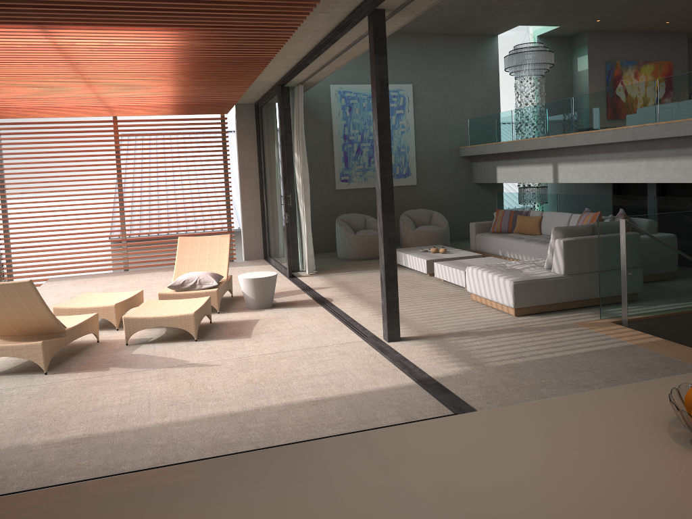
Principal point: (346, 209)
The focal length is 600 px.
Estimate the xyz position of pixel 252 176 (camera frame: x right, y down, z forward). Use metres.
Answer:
(-1.78, -0.63, 11.34)

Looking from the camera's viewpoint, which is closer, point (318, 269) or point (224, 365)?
point (224, 365)

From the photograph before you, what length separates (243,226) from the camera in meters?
11.3

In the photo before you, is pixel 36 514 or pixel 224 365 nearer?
pixel 36 514

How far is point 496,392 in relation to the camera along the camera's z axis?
4041 mm

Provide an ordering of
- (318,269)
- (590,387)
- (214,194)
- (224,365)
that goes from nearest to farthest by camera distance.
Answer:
(590,387) → (224,365) → (318,269) → (214,194)

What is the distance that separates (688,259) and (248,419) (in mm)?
4726

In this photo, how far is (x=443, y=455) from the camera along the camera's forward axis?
1316mm

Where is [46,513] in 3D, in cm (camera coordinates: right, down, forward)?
(-58, 59, 116)

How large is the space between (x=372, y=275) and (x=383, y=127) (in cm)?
404

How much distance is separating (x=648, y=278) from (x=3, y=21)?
6062mm

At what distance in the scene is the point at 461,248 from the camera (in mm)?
11411

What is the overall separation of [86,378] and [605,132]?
7.13 m

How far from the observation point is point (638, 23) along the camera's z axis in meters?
12.2

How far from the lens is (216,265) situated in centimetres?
772

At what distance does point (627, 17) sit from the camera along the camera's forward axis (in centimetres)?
1166

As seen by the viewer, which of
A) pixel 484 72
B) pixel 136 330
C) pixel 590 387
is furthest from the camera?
pixel 484 72

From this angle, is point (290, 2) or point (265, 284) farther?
point (265, 284)

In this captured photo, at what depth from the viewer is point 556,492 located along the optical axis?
45.0 inches

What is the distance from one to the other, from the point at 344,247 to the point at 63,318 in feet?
17.9

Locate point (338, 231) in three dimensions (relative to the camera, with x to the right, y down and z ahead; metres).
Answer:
(-0.14, 0.40, 10.71)

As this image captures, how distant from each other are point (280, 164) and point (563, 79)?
7.38 m

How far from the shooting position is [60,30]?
4.70 meters
